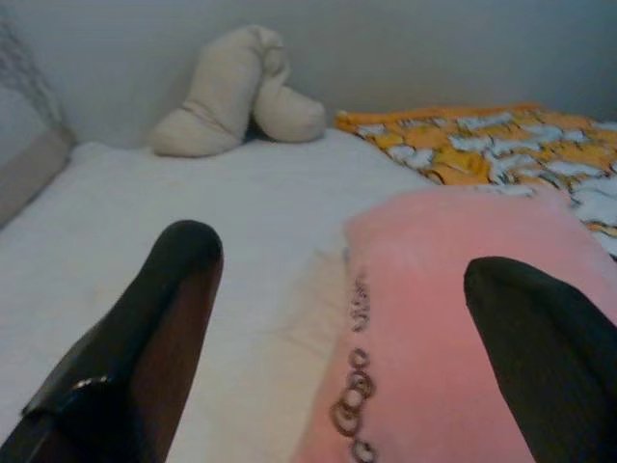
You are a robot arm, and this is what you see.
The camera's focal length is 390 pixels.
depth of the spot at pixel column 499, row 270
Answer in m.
0.091 meters

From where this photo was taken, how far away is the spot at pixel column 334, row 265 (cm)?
52.0 centimeters

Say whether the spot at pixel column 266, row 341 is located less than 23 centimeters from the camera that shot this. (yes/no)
no

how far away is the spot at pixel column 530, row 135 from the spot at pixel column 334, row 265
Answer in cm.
81.7 centimeters

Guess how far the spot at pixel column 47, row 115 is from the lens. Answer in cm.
97.5 centimeters

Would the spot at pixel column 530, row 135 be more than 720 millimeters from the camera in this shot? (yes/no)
yes

